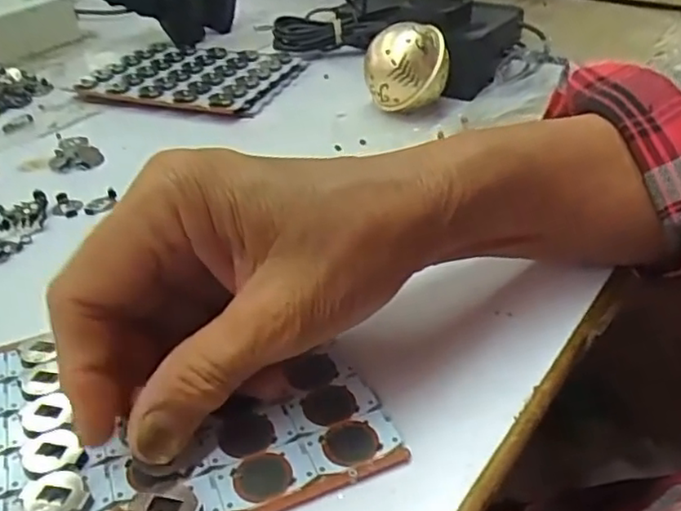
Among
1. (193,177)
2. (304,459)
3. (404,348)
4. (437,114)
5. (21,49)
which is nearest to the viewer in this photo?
(193,177)

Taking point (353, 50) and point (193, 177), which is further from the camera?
point (353, 50)

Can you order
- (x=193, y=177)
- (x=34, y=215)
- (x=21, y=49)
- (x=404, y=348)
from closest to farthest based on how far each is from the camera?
(x=193, y=177), (x=404, y=348), (x=34, y=215), (x=21, y=49)

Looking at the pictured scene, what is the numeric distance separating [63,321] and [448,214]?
124 mm

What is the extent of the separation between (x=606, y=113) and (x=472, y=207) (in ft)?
0.28

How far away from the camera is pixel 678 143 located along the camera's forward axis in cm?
25.3

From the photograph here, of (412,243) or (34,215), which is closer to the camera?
(412,243)

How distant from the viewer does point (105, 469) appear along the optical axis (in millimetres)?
209

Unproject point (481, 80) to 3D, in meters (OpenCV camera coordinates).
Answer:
(0.101, -0.126, 0.466)

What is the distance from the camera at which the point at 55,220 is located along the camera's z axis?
0.34 meters

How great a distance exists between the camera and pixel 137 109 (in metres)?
0.46

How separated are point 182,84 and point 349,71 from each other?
13.3 cm

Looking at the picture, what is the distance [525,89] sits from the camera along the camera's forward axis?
47.0 cm

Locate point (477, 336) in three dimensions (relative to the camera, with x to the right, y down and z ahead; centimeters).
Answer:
(5.6, 3.3, 26.4)

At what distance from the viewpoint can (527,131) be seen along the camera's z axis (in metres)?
0.25

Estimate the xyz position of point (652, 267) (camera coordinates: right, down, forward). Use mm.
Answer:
(135, 5, 281)

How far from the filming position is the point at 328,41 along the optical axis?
540mm

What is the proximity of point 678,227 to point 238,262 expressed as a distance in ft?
0.56

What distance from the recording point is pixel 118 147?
422 mm

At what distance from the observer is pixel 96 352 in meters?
0.20

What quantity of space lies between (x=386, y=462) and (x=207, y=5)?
0.49m

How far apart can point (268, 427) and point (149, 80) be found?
0.34 metres
